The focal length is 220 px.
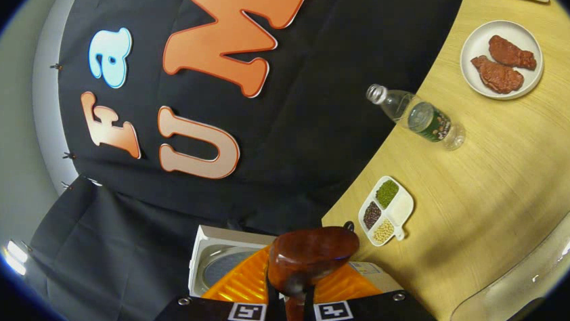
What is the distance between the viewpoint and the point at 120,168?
0.909m

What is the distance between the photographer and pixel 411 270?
0.339 metres

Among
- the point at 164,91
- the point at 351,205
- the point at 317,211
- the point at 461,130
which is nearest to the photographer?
the point at 461,130

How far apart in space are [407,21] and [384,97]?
0.365m

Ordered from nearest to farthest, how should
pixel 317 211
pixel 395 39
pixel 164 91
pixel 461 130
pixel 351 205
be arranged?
pixel 461 130 → pixel 395 39 → pixel 164 91 → pixel 351 205 → pixel 317 211

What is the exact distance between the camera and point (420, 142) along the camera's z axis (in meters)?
0.455

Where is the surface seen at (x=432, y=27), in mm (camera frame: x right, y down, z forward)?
(415, -414, 391)

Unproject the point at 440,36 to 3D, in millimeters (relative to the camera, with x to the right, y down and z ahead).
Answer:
(450, -396, 403)

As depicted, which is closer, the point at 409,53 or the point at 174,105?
the point at 409,53

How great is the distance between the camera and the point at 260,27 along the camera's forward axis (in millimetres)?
447

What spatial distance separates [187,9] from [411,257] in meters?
0.868

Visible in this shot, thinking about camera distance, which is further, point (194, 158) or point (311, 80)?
point (194, 158)

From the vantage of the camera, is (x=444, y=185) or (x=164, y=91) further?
(x=164, y=91)

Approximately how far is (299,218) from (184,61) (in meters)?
0.962

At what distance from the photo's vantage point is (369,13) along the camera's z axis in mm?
400

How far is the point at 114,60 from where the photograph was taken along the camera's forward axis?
484 mm

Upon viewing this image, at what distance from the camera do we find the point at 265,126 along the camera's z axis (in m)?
0.664

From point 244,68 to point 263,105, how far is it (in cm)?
13.7

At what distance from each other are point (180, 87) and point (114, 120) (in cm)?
38.5

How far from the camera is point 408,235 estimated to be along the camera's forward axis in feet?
1.304

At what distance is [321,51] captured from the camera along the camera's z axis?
48.9cm

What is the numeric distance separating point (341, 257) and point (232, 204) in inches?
39.98

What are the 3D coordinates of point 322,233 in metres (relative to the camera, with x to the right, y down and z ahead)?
(0.015, 0.034, 0.082)
